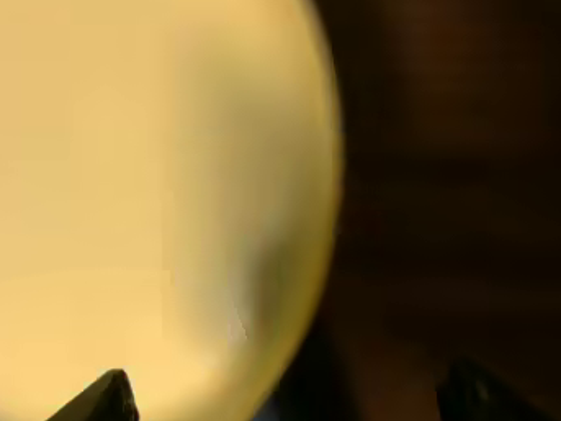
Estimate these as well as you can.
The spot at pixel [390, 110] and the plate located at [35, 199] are 11.9 centimeters apart.
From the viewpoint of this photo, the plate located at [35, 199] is 17.2 centimeters away.
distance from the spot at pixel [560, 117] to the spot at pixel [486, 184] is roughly 3.1 centimeters
